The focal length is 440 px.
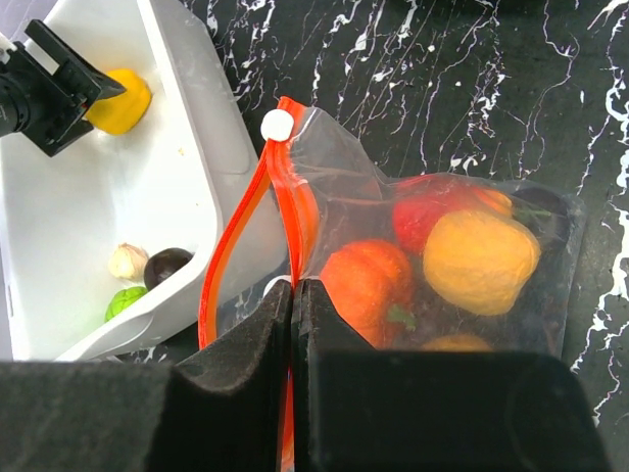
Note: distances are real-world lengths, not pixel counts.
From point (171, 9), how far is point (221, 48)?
11.4 cm

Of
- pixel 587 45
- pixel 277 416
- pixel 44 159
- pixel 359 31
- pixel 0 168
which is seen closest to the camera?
pixel 277 416

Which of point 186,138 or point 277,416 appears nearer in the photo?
point 277,416

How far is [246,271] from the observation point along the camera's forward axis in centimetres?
44.5

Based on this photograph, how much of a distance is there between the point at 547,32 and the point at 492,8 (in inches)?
2.19

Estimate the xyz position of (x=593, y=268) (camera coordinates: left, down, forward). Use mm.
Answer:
(-207, 24, 324)

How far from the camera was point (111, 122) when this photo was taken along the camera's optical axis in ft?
2.017

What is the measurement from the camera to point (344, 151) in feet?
0.765

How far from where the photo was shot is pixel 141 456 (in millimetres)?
36

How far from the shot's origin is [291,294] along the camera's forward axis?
13.6 cm

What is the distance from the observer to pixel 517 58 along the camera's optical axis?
374 mm

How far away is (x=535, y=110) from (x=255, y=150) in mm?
296

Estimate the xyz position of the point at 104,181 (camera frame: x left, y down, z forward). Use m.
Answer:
(0.313, -0.082, 0.662)

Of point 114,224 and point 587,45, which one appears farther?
point 114,224

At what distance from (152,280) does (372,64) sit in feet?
1.093

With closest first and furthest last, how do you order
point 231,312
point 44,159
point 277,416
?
1. point 277,416
2. point 231,312
3. point 44,159

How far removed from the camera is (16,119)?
1.451ft

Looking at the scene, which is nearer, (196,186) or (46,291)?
(196,186)

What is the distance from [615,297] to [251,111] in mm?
413

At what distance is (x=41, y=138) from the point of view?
51.3cm

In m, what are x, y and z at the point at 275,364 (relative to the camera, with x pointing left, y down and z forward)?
(0.009, 0.028, 0.098)

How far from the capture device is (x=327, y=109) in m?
0.472

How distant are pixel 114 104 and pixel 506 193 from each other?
513 mm
